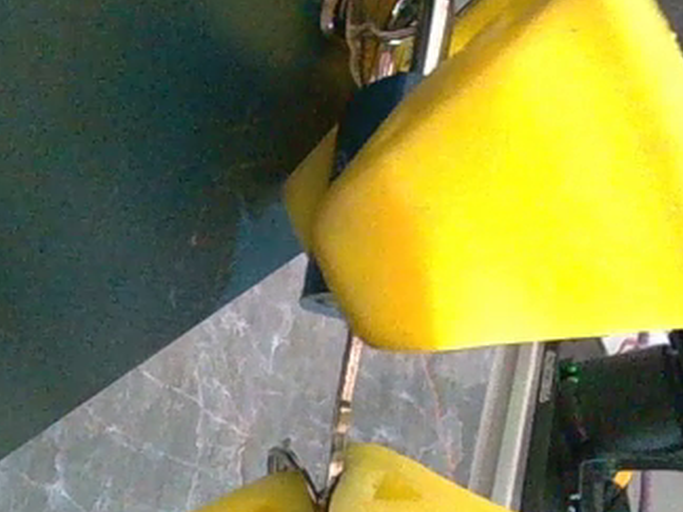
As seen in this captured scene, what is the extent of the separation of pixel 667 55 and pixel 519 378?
15.42 inches

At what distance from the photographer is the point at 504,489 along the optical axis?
0.40 metres

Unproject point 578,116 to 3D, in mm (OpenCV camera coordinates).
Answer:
(20, -12, 71)

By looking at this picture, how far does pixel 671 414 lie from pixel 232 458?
281 millimetres

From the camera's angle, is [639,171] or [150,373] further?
[150,373]

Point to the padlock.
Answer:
[367, 123]

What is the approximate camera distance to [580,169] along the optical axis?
0.07 metres

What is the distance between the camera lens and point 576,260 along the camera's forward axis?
7.5 centimetres

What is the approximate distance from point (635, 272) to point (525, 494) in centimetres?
36.7

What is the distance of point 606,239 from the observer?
0.240 feet

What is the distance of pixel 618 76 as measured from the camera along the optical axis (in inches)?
2.72

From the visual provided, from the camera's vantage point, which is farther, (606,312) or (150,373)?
(150,373)

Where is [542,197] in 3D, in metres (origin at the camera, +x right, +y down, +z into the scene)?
(0.018, -0.005, 0.074)

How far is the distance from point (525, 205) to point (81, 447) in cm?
15.4

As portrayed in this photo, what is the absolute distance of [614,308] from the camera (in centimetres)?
7.4

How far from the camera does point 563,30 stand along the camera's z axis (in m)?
0.07

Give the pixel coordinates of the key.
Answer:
[342, 386]

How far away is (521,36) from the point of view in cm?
7.1
